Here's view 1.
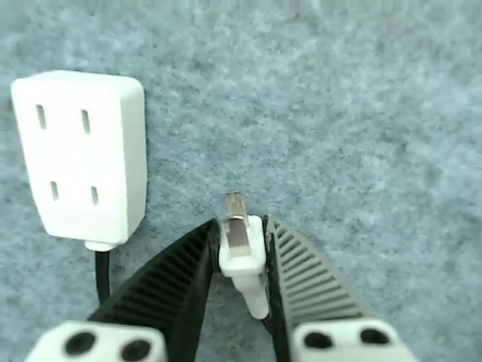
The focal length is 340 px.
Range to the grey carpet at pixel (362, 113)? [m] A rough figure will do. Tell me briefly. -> Approximately 0.10 meters.
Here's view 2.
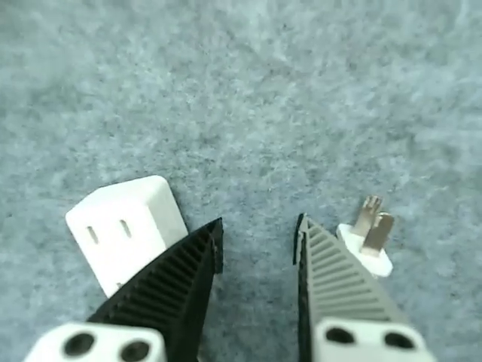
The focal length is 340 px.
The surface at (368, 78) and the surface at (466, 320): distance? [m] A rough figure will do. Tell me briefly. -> 0.11 meters or so.
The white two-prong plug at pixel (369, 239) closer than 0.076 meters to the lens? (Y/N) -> N.
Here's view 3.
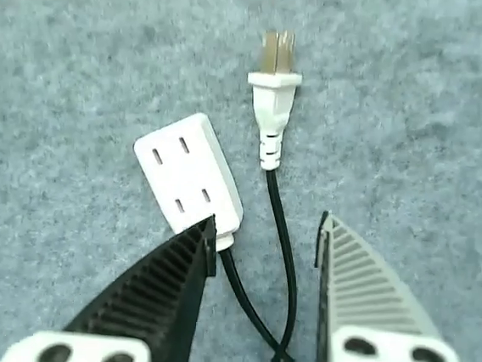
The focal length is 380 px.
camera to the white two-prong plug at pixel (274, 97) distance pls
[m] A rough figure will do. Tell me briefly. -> Maybe 0.15 meters.
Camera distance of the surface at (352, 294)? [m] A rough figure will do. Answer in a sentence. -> That's 0.09 meters.
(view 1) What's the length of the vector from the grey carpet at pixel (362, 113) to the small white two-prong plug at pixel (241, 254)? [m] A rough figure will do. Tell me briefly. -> Just about 0.06 meters.
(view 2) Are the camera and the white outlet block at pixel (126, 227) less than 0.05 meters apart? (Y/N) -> N.
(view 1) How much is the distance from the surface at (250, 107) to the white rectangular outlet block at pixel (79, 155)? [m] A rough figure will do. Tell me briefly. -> approx 0.05 meters
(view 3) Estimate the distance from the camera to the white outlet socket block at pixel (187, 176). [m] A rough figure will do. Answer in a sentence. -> That's 0.15 meters.
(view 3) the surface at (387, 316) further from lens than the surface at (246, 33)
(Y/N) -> N.
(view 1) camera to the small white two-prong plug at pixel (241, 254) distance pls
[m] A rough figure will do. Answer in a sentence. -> The depth is 0.11 meters.
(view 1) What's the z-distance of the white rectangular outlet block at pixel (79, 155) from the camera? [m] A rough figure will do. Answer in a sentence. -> That's 0.10 meters.
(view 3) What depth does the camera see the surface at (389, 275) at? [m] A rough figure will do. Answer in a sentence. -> I'd estimate 0.10 meters.
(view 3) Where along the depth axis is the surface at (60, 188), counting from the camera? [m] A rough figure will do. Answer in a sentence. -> Its depth is about 0.17 meters.
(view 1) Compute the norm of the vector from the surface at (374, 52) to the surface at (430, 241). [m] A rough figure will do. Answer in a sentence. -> It comes to 0.07 meters.
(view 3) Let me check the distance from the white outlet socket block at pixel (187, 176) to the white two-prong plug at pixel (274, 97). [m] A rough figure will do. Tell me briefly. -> Somewhere around 0.05 meters.
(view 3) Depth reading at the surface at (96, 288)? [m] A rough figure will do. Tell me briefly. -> Looks like 0.18 meters.
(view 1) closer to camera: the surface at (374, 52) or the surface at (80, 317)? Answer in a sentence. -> It's the surface at (374, 52).
